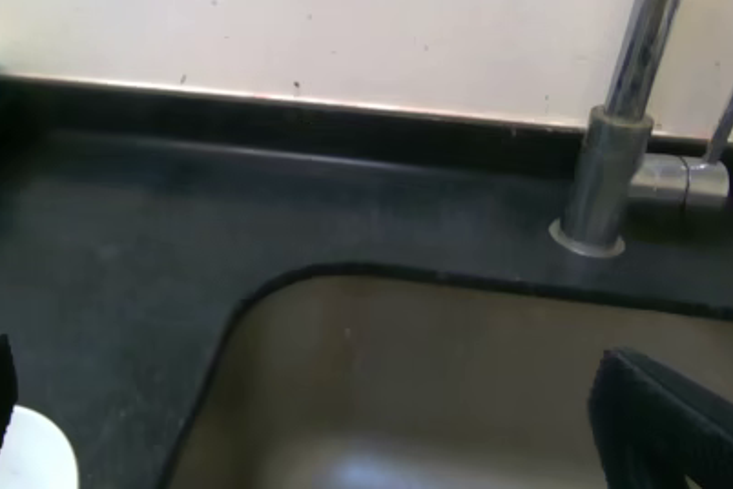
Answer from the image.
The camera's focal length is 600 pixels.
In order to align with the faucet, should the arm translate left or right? right
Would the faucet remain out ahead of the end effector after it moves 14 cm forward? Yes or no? yes
